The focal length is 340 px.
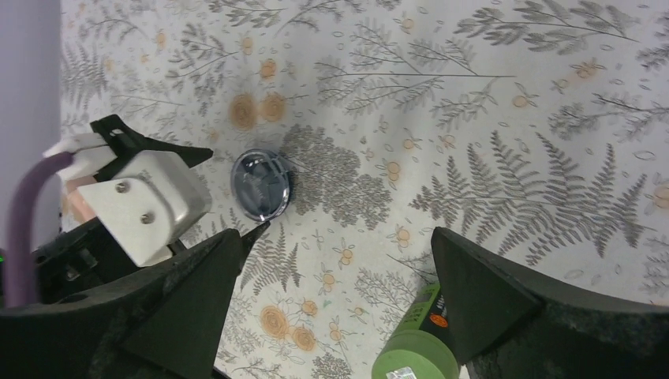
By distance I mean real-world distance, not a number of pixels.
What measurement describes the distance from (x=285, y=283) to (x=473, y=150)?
0.237 metres

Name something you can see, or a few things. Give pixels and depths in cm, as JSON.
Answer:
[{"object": "bottle", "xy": [418, 347], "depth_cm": 20.1}]

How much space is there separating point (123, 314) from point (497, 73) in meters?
0.268

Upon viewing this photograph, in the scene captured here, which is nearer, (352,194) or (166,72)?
(352,194)

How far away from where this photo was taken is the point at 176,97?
1.354ft

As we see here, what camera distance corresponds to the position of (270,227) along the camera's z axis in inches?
14.68

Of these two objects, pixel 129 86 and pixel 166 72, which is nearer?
pixel 166 72

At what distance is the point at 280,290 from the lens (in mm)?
379

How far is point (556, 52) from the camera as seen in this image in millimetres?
232

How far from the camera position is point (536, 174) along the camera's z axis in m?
0.249

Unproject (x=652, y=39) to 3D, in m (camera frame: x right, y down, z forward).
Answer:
(0.194, -0.095, 0.209)

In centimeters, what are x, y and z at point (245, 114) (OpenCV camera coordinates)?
(-9.9, -8.4, 36.6)

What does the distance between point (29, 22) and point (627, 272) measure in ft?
2.706

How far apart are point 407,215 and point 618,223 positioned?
0.483ft

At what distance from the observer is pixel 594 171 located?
0.761 feet

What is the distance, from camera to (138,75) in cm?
44.0

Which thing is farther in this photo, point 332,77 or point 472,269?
point 332,77

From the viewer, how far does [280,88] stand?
1.119ft
